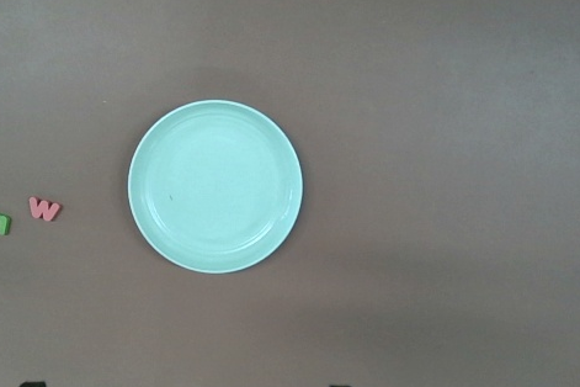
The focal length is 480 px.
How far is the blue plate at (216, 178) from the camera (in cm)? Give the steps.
Actual size ≈ 19.7 cm
Edge pixels: (138, 148), (292, 225)
Size in pixels = sqrt((292 - 138)^2 + (225 - 148)^2) = 172 px
Distance from the camera = focal length * actual size / size in pixels = 480 * 19.7 / 172 = 55.0 cm
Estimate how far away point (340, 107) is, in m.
0.550
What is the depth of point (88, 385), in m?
0.626
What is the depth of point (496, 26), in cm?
53.0
